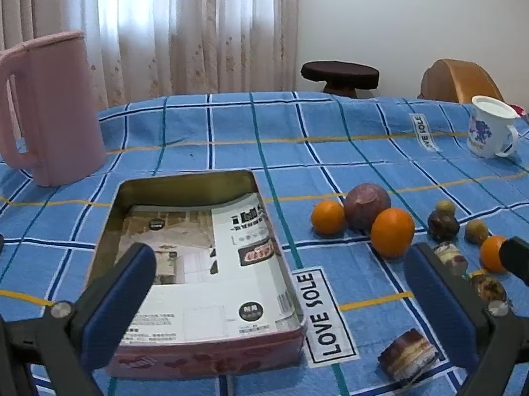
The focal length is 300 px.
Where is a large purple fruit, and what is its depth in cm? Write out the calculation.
Location: (367, 199)
Opposite edges: (349, 224), (380, 186)
Size in pixels = sqrt((380 - 349)**2 + (224 - 186)**2) = 49 px
Actual size ~ 5.0 cm
Depth = focal length * actual size / size in pixels = 300 * 5.0 / 49 = 30.6 cm
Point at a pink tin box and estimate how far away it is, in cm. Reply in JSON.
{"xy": [220, 308], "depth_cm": 21.4}
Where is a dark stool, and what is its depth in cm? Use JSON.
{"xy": [342, 78], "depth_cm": 208.9}
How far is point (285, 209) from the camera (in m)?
0.336
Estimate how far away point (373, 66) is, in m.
2.476
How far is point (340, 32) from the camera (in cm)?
245.9
